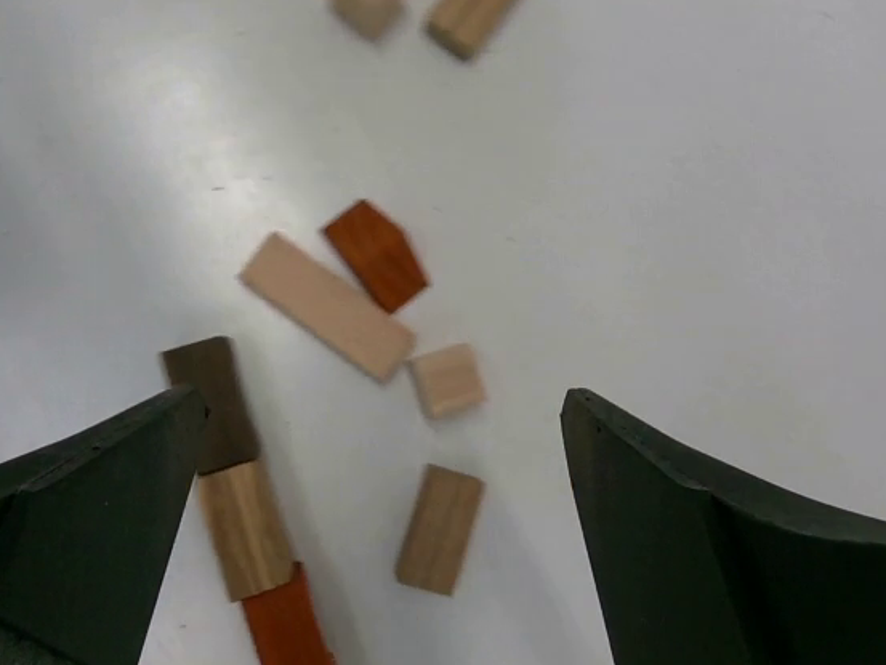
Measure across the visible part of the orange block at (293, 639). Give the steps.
Physical size ≈ 3.0 cm
Opposite edges: (256, 651), (319, 631)
Apparent size = sqrt((319 - 256)^2 + (651 - 631)^2) = 66 px
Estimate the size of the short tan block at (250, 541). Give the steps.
Physical size ≈ 5.8 cm
Opposite edges: (229, 470), (265, 589)
Apparent size = sqrt((265 - 229)^2 + (589 - 470)^2) = 124 px
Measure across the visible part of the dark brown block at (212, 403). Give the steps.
Physical size ≈ 5.8 cm
Opposite edges: (195, 344), (231, 465)
Apparent size = sqrt((231 - 195)^2 + (465 - 344)^2) = 126 px
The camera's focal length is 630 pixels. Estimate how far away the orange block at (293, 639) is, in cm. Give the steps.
Distance = focal length * physical size / apparent size = 630 * 3.0 / 66 = 28.6 cm
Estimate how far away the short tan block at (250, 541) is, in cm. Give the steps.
Distance = focal length * physical size / apparent size = 630 * 5.8 / 124 = 29.5 cm
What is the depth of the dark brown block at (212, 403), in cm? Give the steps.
Distance = focal length * physical size / apparent size = 630 * 5.8 / 126 = 29.0 cm
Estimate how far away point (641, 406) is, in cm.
34.9
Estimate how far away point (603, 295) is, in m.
0.349
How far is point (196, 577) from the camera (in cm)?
31.2
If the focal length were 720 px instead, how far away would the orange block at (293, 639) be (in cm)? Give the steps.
Distance = focal length * physical size / apparent size = 720 * 3.0 / 66 = 32.7 cm
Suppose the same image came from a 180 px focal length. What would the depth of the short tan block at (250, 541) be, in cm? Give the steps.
Distance = focal length * physical size / apparent size = 180 * 5.8 / 124 = 8.4 cm
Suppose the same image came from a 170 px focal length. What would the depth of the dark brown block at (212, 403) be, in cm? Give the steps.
Distance = focal length * physical size / apparent size = 170 * 5.8 / 126 = 7.8 cm
